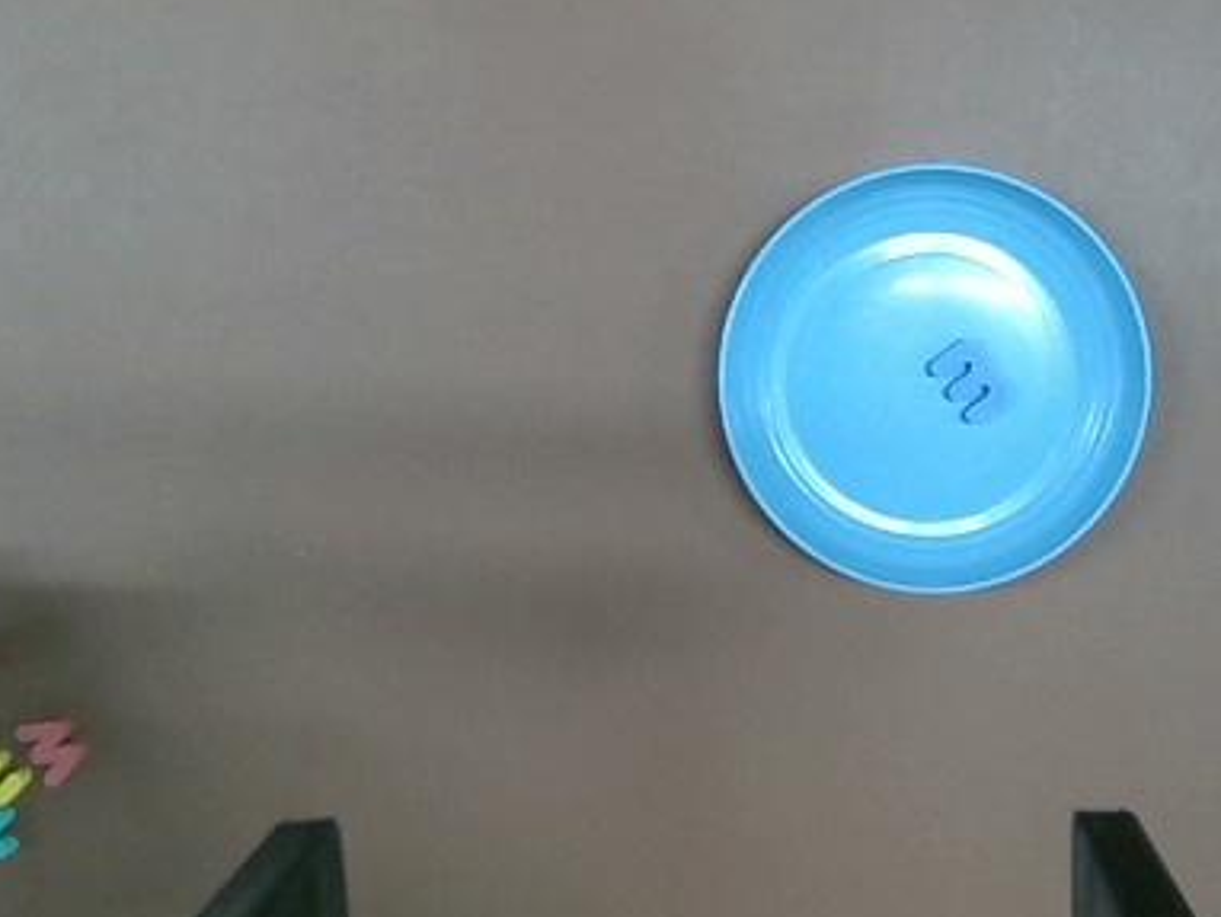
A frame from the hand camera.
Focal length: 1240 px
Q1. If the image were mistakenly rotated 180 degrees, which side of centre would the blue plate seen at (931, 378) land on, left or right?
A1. Left

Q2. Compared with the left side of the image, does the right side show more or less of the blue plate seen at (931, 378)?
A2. More

